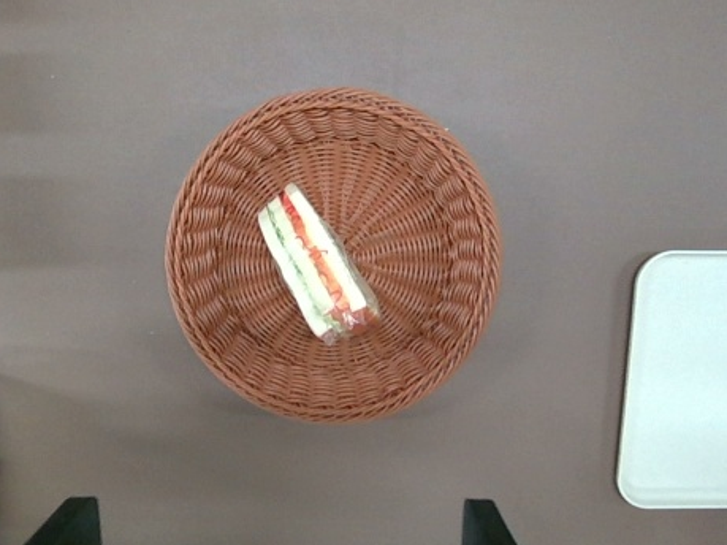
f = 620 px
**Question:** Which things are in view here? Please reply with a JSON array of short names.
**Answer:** ["wicker basket", "wrapped sandwich", "pale tray", "dark gripper fingers"]

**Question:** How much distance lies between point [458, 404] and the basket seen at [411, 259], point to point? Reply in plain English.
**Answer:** 0.159m or so.

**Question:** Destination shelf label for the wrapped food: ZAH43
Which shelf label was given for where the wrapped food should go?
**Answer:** The wrapped food should go to the shelf labelled ZAH43.

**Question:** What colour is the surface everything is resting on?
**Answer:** Grey

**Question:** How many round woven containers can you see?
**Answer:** Just one

